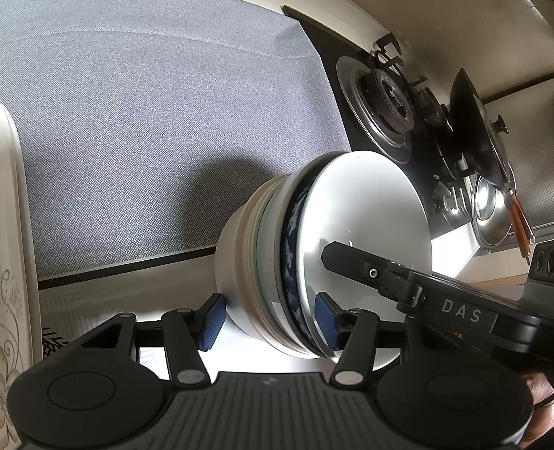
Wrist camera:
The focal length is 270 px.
line length the spot at pixel [253, 181] to the spot at pixel [395, 97] (cm):
31.4
depth difference (the spot at pixel [256, 52] farther than the spot at pixel [253, 181]) (cm):
4.1
the spot at pixel [144, 334] camera range (cm):
8.5
which farther the spot at pixel [395, 97] or the spot at pixel [163, 278]:
spot at pixel [395, 97]
est. distance the spot at pixel [377, 168] to the spot at pixel [144, 334] (cm):
14.0
viewer distance to the spot at pixel [377, 168] (cm):
14.2
range the spot at pixel [256, 52] to the spot at pixel [163, 278] (cm):
25.4
lens-to-spot at pixel [133, 247] distance (cm):
14.9
